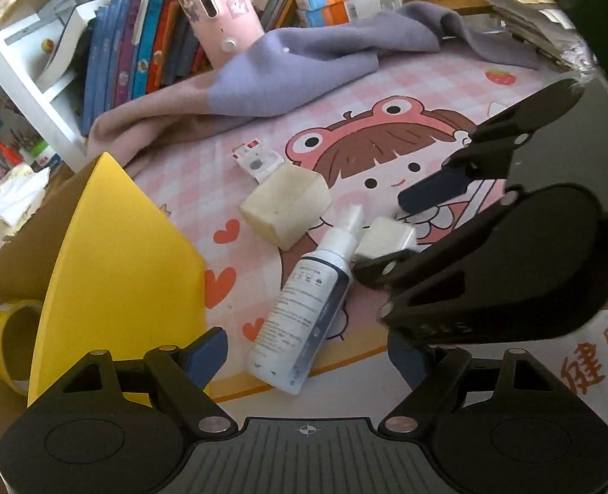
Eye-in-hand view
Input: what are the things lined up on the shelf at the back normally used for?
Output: They're books, used for reading.
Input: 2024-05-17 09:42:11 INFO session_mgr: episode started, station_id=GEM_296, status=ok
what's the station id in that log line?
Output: GEM_296
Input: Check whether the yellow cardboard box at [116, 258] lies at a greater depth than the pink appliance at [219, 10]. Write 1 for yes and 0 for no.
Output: 0
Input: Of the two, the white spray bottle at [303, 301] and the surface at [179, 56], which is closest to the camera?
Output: white spray bottle at [303, 301]
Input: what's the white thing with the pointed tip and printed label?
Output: It's a small plastic bottle with a nozzle.
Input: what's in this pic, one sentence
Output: Black gripper fingers over a desk with a pink cartoon mat, a small white bottle, pale blocks, a yellow box, a crumpled cloth and a row of books behind.
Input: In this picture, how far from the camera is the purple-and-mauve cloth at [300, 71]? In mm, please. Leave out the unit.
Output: 297
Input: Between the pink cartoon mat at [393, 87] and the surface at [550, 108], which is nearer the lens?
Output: surface at [550, 108]
